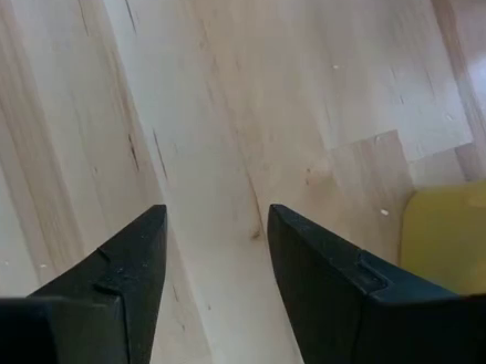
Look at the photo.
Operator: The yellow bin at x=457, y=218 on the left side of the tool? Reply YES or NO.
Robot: NO
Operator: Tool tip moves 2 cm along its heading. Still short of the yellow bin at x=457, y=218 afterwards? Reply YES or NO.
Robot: YES
